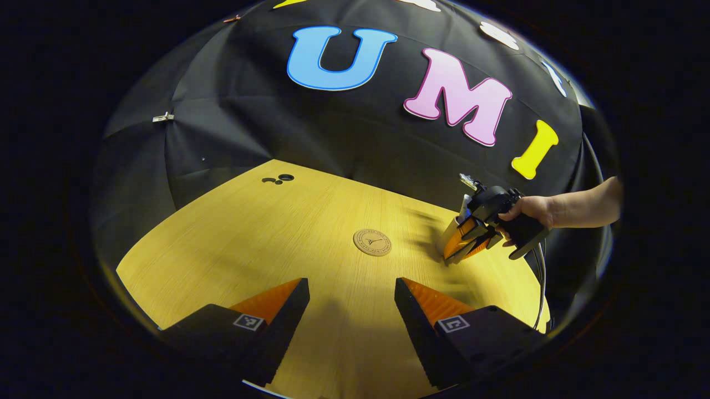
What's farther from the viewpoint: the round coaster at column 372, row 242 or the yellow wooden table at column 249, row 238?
The round coaster
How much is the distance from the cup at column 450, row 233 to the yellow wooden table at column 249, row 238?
42.8 cm
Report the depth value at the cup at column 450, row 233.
37.0 cm
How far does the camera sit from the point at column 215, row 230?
26.0 cm
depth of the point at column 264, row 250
26.9 cm
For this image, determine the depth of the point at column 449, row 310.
8.3 cm
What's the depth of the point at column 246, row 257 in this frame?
24.0 cm
